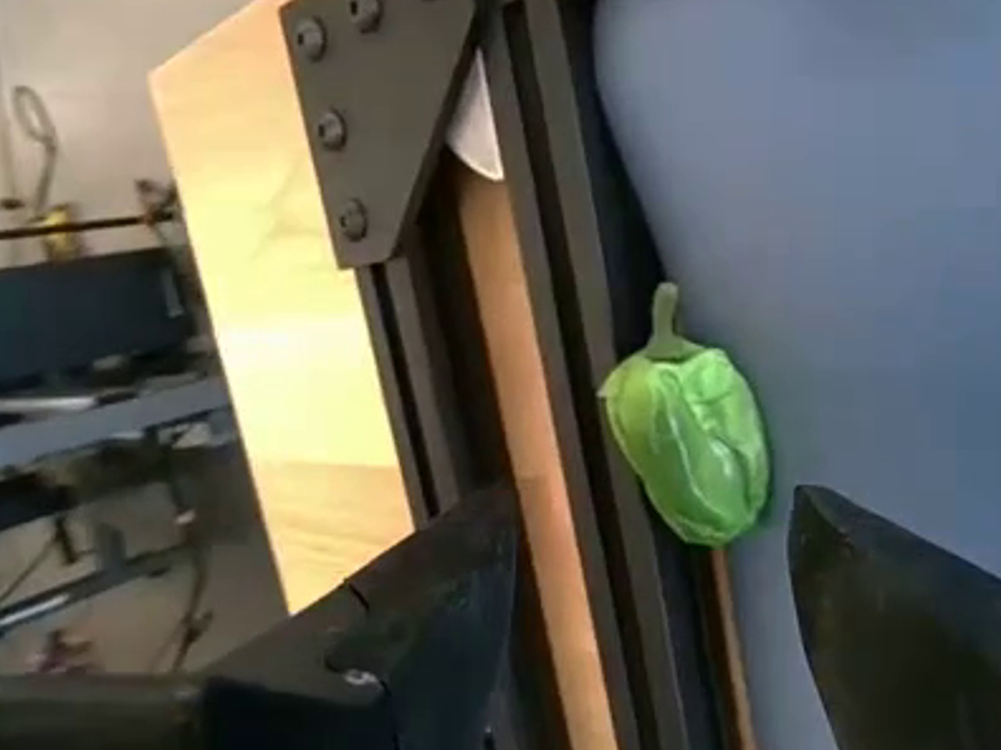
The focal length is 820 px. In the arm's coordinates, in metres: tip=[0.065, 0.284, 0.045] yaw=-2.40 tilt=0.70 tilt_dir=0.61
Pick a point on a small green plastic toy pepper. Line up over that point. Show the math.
Small green plastic toy pepper: at (686, 440)
Where the gripper would land: (764, 454)
Gap right in the image ≈ -0.010 m
Gap up in the image ≈ 0.002 m
Image right, in the arm's axes = (cos(yaw), sin(yaw)) = (cos(-2.40), sin(-2.40)) = (-0.737, -0.675)
Image up, in the arm's axes = (-sin(yaw), cos(yaw)) = (0.675, -0.737)
Move = gap right × image right + gap up × image up = -0.010 × (-0.737, -0.675) + 0.002 × (0.675, -0.737) = (0.009, 0.005) m
Target = tip + move = (0.065, 0.284) + (0.009, 0.005) = (0.074, 0.289) m
Length of the move = √(0.009² + 0.005²) = 0.010 m
Lined up to begin with (within 0.02 m)? 0.010 < 0.02, so yes
